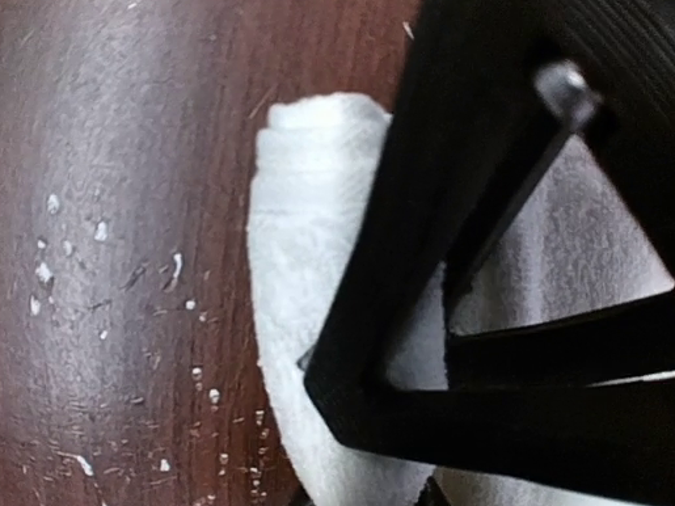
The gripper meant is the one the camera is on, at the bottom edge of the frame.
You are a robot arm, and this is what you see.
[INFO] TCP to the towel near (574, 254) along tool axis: 34 millimeters
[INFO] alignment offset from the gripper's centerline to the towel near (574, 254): Right by 53 millimeters and up by 45 millimeters
